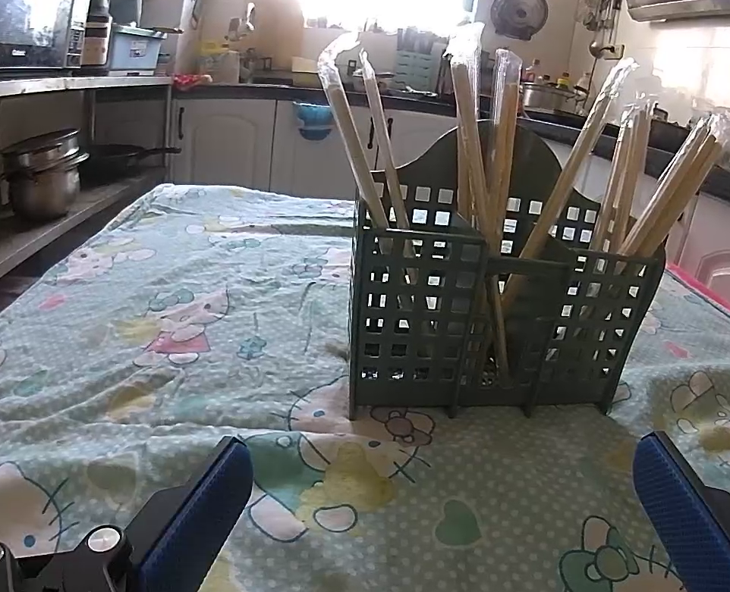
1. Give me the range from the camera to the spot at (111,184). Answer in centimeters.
134.9 centimeters
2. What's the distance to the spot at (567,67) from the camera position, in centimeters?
206.3 centimeters
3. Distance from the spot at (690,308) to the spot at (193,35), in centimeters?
227.3 centimeters
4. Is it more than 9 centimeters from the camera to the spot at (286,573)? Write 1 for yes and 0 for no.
1
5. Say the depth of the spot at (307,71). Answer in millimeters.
1927 millimeters
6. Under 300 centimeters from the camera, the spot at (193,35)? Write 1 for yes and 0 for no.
1
